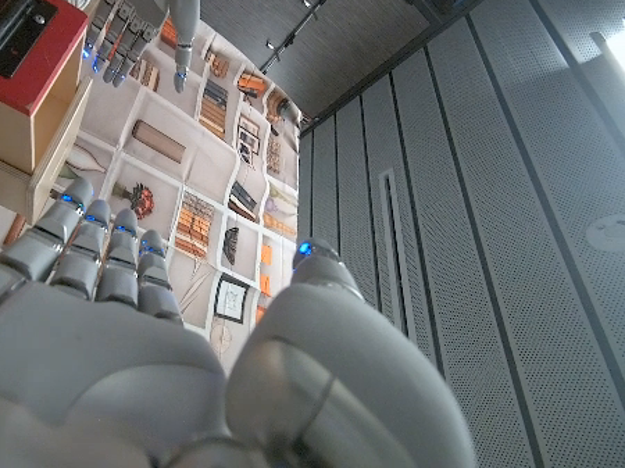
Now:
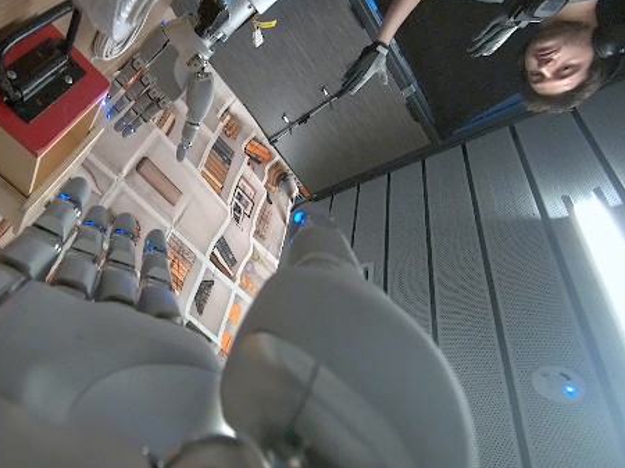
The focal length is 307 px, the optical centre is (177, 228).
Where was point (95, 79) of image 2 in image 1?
[69, 14]
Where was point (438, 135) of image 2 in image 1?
[437, 12]
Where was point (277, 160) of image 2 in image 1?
[273, 88]
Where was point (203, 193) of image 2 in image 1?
[207, 142]
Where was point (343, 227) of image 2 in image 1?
[354, 143]
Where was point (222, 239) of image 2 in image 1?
[237, 184]
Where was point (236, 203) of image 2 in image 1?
[242, 144]
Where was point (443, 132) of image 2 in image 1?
[443, 7]
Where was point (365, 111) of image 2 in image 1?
[353, 11]
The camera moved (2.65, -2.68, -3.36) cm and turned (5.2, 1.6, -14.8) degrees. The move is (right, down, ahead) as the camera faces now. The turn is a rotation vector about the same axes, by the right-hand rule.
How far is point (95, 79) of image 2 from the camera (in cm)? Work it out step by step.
In image 1: (69, 14)
Lens distortion: small, but non-square pixels can throw off triangulation
Estimated depth ≈ 31.6 cm
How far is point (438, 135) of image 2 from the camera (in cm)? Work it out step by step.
In image 1: (437, 12)
Lens distortion: small, but non-square pixels can throw off triangulation
Estimated depth ≈ 184.4 cm
